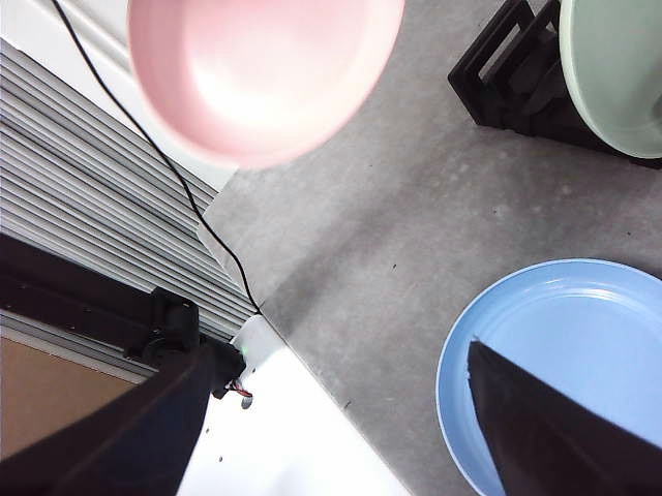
**Question:** The pink plate at pixel (260,72), relative to the gripper: left side or right side?
A: right
B: left
**Answer:** B

**Question:** the blue plate at pixel (559,362) less than 10 cm from the end effector fingertips
A: Yes
B: No
**Answer:** B

**Question:** What distance along the pointing axis separates the jaws from the pink plate at pixel (260,72)?
A: 15 cm
B: 24 cm
C: 39 cm
**Answer:** B

**Question:** Does the green plate at pixel (615,72) lie on the left-hand or right-hand side of the gripper?
A: left
B: right
**Answer:** B

**Question:** Tell me whether the jaws would still fall short of the green plate at pixel (615,72) once pushed 55 cm along their axis.
A: No
B: Yes
**Answer:** A

